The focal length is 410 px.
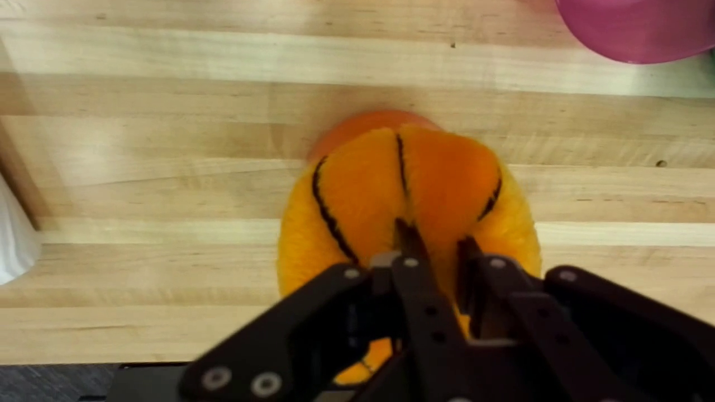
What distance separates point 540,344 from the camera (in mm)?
86

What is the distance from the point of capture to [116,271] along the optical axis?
0.33 meters

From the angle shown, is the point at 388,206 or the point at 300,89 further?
the point at 300,89

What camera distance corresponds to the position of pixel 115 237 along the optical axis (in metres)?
0.30

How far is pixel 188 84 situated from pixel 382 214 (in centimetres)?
14.7

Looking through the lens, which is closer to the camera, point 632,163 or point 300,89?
point 300,89

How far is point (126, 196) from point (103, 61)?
0.10 meters

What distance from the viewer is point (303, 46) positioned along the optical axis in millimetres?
216

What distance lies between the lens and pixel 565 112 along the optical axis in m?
0.25

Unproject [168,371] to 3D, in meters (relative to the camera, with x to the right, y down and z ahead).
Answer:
(-1.035, 0.929, 2.240)

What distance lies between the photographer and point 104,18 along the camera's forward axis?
0.20 m

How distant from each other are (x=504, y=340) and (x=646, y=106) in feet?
0.75

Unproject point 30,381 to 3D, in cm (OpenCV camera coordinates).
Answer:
(-214.5, 117.4, 268.4)

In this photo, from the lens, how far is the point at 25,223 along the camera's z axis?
27.5 centimetres

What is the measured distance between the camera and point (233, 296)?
0.35 meters

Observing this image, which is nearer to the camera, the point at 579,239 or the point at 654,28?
the point at 654,28

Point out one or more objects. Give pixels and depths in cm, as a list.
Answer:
- round orange pumpkin plush toy (357, 207): 15.1 cm

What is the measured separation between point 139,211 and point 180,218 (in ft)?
0.09
